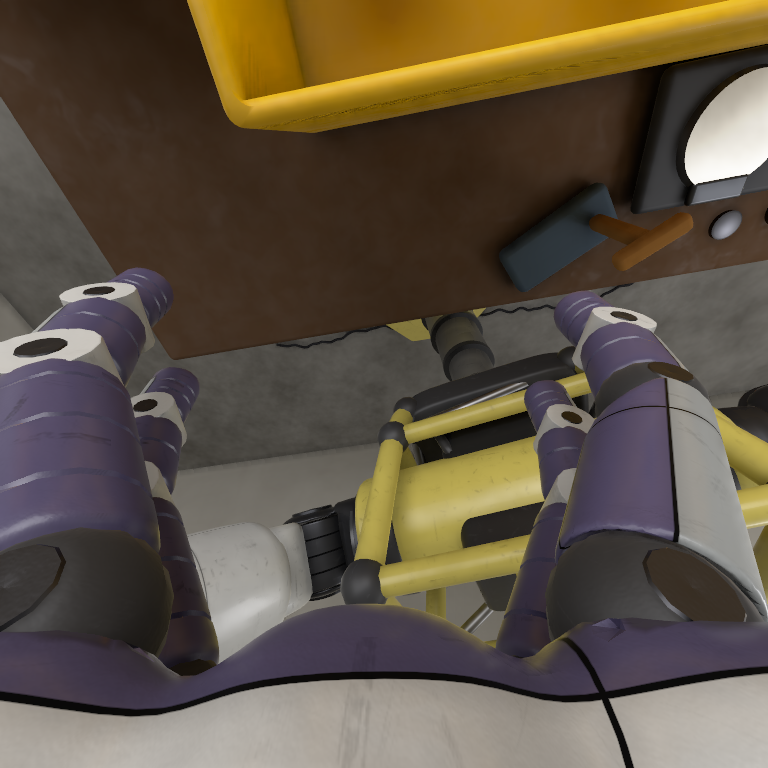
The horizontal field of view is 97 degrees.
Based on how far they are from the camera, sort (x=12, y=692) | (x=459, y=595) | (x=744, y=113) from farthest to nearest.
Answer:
(x=459, y=595), (x=744, y=113), (x=12, y=692)

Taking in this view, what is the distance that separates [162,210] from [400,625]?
2.271ft

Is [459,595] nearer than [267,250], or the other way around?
[267,250]

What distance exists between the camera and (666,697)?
36 millimetres

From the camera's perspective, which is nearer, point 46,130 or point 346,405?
point 46,130

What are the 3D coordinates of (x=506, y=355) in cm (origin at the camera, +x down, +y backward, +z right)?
(-14.2, -167.2, 60.9)

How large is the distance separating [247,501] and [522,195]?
73.34 inches

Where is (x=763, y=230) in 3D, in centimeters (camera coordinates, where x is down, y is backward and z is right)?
(-26.8, -58.8, 66.4)

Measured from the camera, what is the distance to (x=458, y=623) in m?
1.222

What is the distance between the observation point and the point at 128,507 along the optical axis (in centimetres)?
6.2

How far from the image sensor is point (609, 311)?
0.510ft

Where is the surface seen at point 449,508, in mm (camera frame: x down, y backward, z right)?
(169, -456, 89)

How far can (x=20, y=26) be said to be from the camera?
420 millimetres

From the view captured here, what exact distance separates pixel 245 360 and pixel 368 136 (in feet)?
4.431

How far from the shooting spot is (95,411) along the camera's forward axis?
0.079m

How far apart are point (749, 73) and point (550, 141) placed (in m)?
0.233

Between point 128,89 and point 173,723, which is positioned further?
point 128,89

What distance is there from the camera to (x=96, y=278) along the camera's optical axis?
4.575 ft

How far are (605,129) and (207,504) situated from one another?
2.154 metres

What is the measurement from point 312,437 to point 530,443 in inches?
64.26

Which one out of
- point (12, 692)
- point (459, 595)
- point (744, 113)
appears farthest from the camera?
point (459, 595)

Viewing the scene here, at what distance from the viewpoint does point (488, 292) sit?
64.1 cm

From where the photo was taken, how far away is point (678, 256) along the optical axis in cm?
61.1
